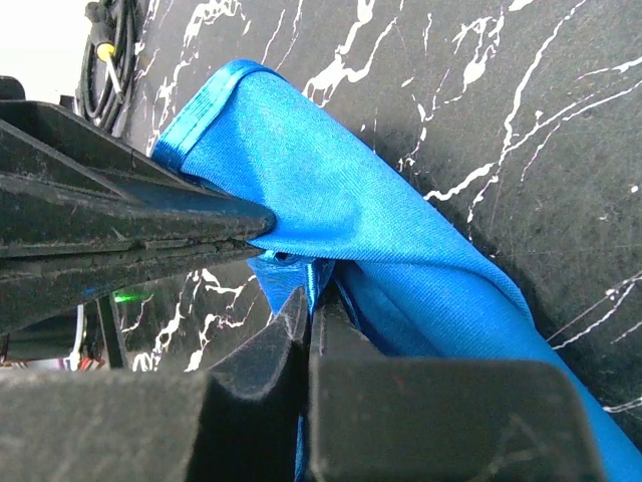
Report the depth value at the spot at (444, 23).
about 130 mm
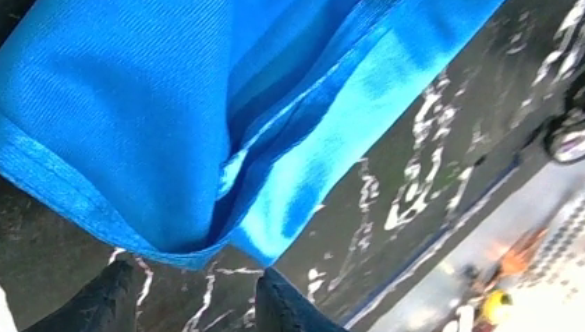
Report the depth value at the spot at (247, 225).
about 201 mm
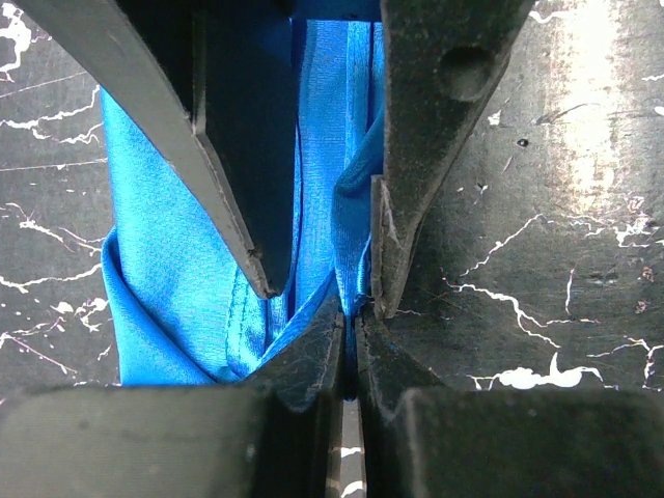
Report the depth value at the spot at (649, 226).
about 148 mm
